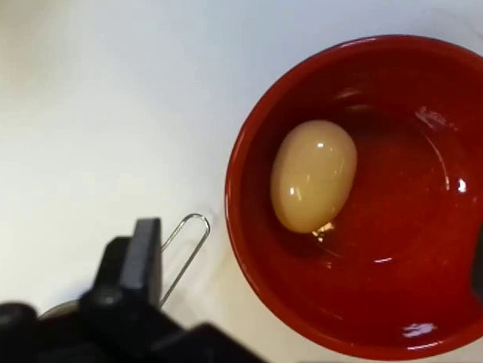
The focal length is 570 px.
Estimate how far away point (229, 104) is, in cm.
35.1
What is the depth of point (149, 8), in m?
0.35
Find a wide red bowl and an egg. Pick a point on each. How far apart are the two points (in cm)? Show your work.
Wide red bowl: at (434, 255), depth ≈ 33.6 cm
Egg: at (315, 176), depth ≈ 32.1 cm
Gap in the image plane ≈ 8.6 cm
Depth gap = 33.6 - 32.1 = 1.5 cm
Total distance = √(gap in the image plane² + depth gap²) = √(8.6² + 1.5²) = 8.7 cm
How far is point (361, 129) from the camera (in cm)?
34.3
